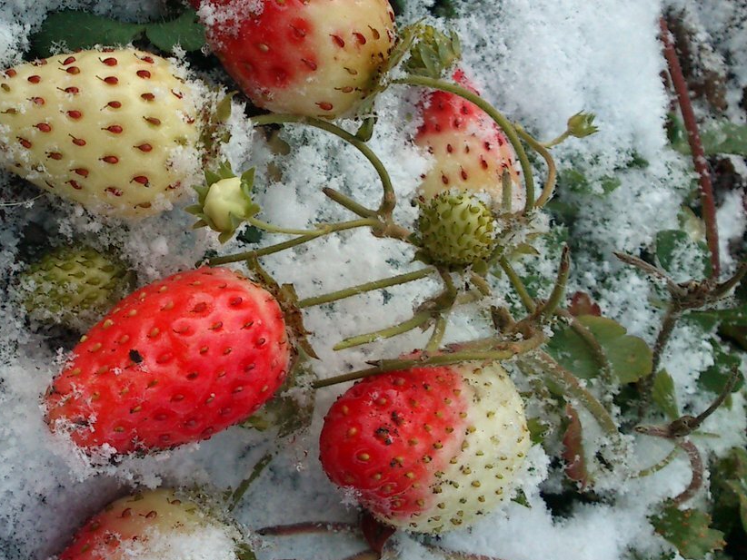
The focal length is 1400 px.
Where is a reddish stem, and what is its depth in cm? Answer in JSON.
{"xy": [694, 148], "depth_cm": 25.7}
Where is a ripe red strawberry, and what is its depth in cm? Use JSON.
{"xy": [173, 364], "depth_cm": 20.0}
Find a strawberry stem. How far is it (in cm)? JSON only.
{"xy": [438, 361], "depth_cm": 21.4}
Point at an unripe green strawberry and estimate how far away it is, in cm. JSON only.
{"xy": [94, 128], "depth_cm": 20.4}
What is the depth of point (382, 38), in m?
0.212
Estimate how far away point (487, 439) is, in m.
0.217
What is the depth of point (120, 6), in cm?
22.9
